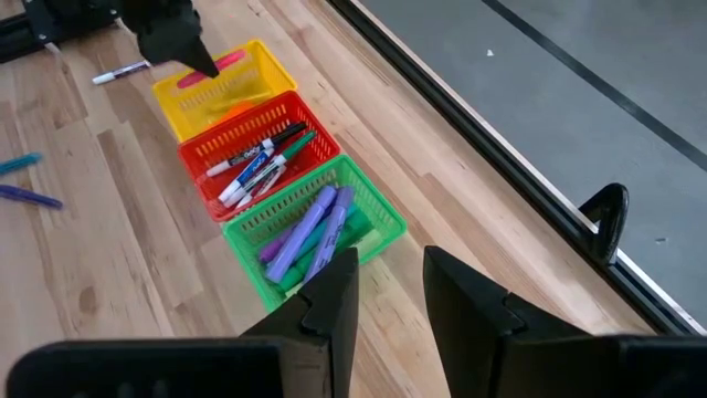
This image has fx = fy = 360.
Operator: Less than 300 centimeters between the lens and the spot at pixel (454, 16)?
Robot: Yep
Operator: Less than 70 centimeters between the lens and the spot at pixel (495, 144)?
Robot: Yep
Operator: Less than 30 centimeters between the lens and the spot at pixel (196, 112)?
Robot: Nope
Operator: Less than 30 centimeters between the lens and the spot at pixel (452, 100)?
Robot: Nope
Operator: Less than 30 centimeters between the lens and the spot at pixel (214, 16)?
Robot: Nope
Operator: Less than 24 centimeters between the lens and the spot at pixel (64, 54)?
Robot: Nope
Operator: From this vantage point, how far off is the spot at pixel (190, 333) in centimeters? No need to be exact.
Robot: The camera is 36 centimeters from the spot at pixel (190, 333).
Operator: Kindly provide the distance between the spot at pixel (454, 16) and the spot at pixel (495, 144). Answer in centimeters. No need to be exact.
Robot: Somewhere around 178 centimeters.
